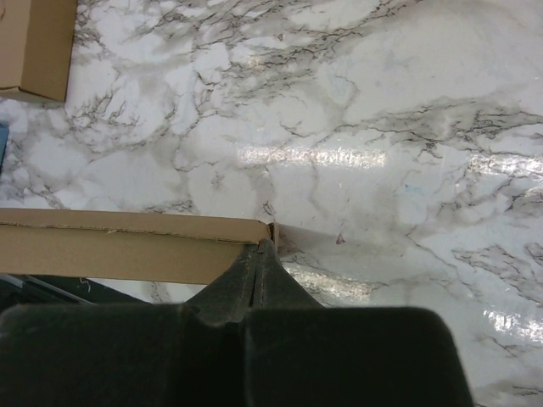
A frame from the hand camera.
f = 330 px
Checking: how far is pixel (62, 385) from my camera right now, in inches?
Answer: Approximately 1.2 inches.
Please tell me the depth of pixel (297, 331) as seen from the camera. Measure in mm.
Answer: Approximately 32 millimetres.
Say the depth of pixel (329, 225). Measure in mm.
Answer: Estimated at 269 millimetres.
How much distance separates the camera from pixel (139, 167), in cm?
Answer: I'd estimate 36.8 centimetres.
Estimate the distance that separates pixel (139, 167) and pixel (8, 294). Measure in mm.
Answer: I'd say 297 millimetres.
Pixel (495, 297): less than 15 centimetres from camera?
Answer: No.
